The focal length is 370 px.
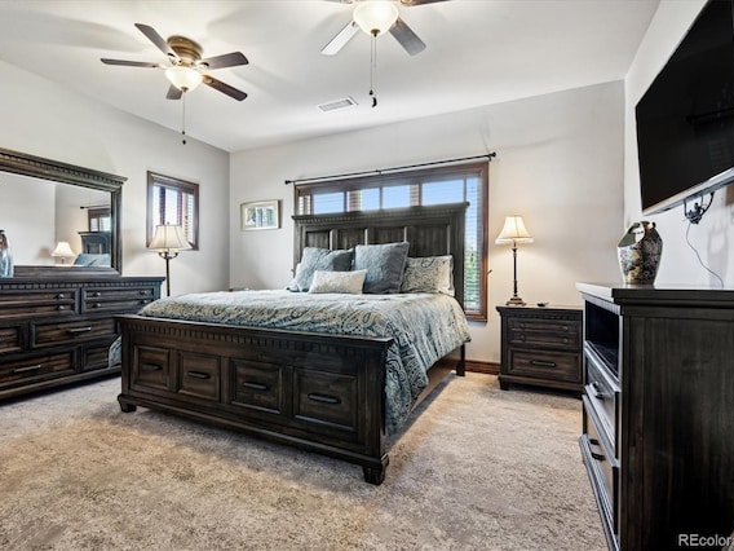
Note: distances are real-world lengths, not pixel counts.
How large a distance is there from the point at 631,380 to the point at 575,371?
2219mm

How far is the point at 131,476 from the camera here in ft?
5.87

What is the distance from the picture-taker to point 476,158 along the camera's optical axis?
396 cm

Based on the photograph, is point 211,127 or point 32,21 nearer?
point 32,21

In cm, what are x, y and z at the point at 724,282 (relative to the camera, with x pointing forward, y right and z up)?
(164, 150, -3)

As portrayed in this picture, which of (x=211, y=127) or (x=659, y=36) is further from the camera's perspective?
(x=211, y=127)

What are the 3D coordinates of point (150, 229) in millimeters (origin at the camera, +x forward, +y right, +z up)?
(4244, -2567, 541)

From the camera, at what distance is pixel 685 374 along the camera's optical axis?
3.58 feet

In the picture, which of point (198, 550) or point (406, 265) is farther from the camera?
point (406, 265)

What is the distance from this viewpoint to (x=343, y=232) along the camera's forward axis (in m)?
4.40

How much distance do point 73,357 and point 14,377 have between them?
1.36 ft

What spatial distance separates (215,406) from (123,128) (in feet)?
11.2

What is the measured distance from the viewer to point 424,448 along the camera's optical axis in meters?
2.20

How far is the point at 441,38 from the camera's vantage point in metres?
2.76

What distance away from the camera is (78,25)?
2.49 metres

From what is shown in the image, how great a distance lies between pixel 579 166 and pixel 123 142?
4.73 meters

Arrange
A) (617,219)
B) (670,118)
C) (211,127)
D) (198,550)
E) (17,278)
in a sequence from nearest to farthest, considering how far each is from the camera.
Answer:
(198,550), (670,118), (17,278), (617,219), (211,127)

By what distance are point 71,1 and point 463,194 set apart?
11.6 feet

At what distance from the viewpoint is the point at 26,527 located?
1404 mm

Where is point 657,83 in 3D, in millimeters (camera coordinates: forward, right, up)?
(1877, 1407, 935)

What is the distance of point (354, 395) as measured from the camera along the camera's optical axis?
6.23 ft

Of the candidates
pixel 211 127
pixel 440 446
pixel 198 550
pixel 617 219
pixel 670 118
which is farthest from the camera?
pixel 211 127

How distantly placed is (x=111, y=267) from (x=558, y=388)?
176 inches
